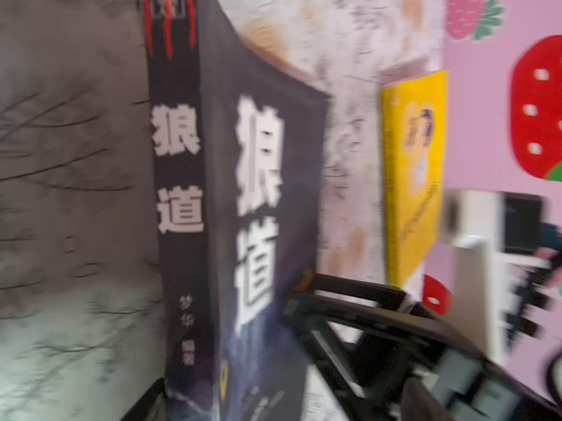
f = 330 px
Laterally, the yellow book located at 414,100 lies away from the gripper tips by 11.7 centimeters right.
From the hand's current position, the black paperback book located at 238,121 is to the left.
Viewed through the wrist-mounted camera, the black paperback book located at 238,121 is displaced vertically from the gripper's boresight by 6.2 centimeters up.
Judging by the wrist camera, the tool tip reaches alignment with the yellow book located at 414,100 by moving up.
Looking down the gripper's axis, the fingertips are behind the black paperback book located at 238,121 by 4.1 centimeters.
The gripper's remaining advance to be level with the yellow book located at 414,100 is 26.2 centimeters.
